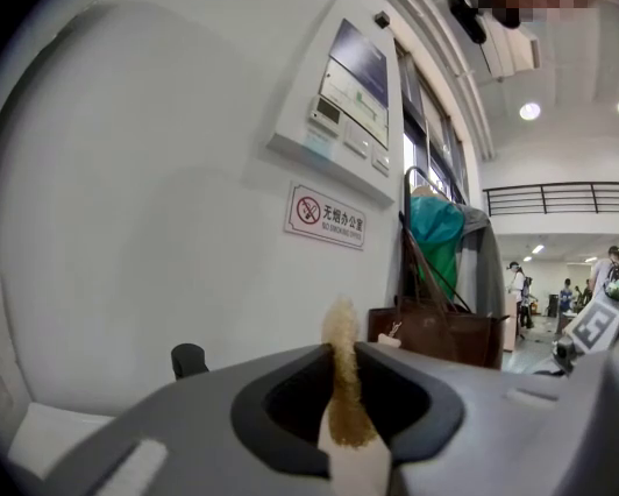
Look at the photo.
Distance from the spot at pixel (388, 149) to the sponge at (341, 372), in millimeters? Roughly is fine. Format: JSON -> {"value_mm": 649}
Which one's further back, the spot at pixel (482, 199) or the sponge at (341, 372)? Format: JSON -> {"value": "spot at pixel (482, 199)"}
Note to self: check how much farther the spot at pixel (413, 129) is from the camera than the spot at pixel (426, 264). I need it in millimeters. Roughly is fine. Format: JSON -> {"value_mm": 918}
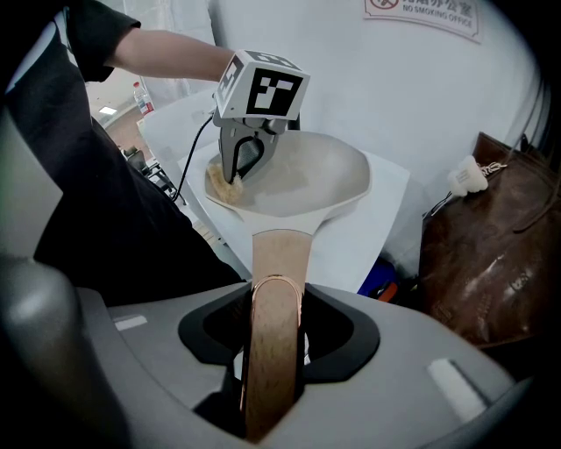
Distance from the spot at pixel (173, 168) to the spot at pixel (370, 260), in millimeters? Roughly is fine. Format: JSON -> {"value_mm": 749}
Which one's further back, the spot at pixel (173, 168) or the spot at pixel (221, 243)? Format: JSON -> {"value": "spot at pixel (221, 243)"}
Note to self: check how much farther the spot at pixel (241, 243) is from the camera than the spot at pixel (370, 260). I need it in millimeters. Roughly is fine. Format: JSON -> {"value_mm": 37}
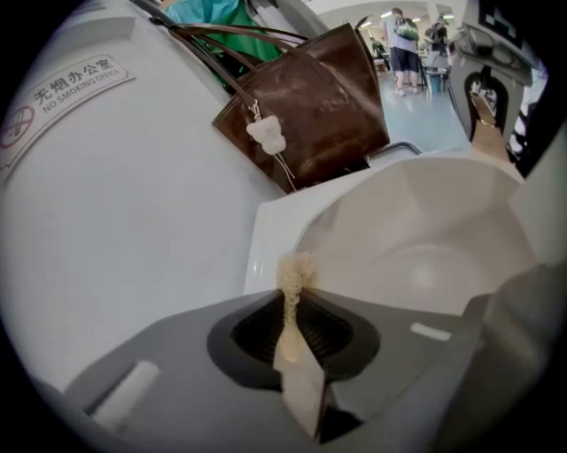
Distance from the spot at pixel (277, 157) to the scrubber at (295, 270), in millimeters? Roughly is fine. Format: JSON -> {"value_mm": 255}
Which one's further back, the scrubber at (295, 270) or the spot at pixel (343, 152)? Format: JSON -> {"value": "spot at pixel (343, 152)"}
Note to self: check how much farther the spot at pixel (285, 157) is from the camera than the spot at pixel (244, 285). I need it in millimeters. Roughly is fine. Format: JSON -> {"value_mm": 66}
